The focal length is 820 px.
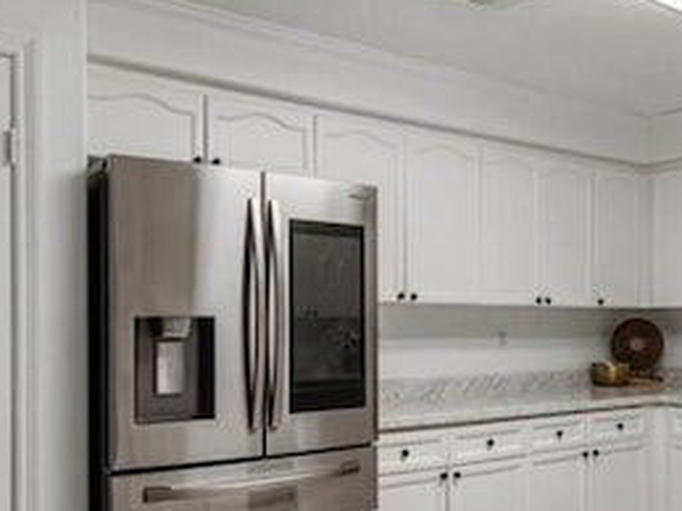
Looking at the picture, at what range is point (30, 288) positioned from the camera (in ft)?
8.22

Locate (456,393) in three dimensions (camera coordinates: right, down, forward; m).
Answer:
(0.62, 0.74, 4.23)

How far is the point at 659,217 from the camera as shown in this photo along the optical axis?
472 centimetres

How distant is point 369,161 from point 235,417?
1528 mm

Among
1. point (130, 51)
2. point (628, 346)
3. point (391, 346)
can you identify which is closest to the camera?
point (130, 51)

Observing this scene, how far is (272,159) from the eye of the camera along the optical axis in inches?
136

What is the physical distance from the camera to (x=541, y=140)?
4.24 metres

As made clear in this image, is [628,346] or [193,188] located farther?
[628,346]

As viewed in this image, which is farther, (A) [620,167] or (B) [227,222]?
(A) [620,167]

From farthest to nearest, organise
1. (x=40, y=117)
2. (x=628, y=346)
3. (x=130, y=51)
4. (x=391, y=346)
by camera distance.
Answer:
(x=628, y=346) > (x=391, y=346) > (x=130, y=51) > (x=40, y=117)

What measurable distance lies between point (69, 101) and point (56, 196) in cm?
29

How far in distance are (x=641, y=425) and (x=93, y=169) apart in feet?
9.68

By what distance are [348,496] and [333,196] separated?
1.05 m

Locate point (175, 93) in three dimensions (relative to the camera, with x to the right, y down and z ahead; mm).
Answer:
(-618, -608, 3265)

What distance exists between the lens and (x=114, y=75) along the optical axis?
3.15 metres

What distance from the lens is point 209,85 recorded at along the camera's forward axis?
3.35 meters

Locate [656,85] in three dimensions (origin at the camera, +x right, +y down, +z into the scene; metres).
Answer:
(1.61, -0.85, 4.07)

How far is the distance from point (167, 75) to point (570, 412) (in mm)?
2319

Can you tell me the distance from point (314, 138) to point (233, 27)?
55 cm

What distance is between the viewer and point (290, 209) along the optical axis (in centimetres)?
277

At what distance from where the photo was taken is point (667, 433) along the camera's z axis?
4.07 m

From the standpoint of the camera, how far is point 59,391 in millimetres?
2516

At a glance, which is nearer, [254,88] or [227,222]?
[227,222]
